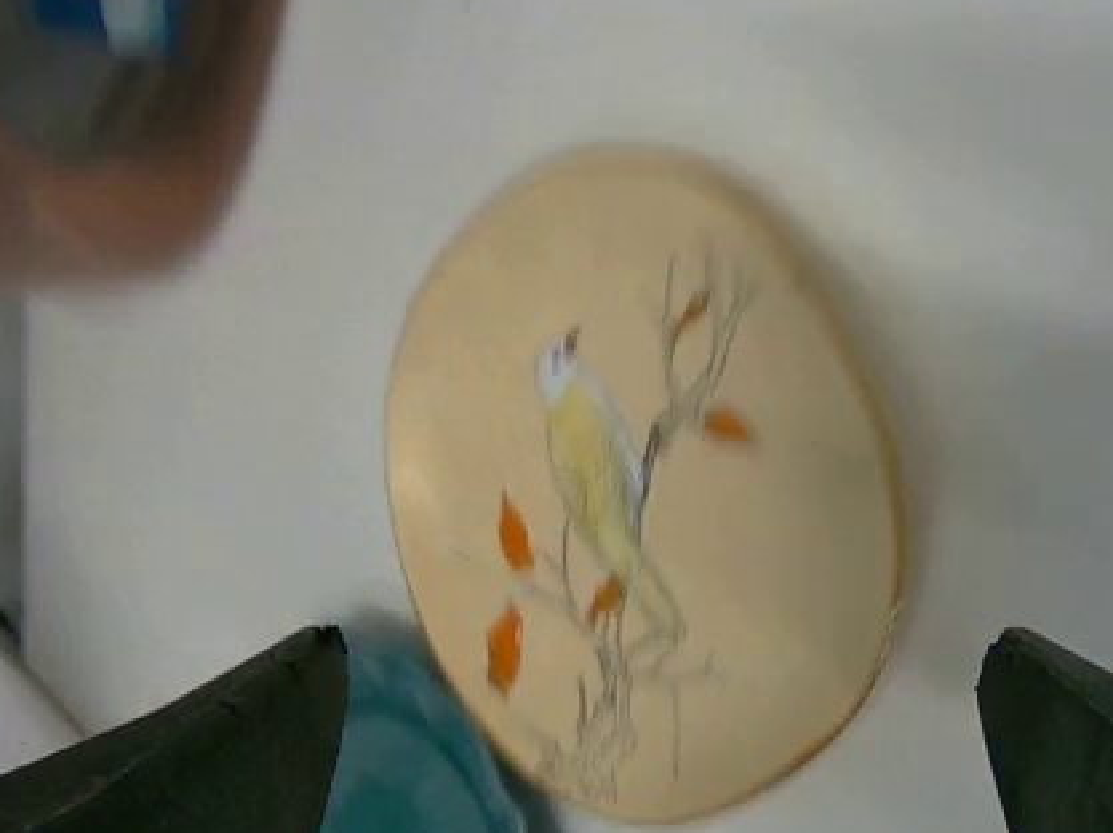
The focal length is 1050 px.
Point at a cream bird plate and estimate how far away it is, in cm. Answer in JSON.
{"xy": [647, 489], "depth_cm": 32.5}
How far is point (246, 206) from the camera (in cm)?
45.6
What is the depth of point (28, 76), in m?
0.360
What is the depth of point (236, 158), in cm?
45.4
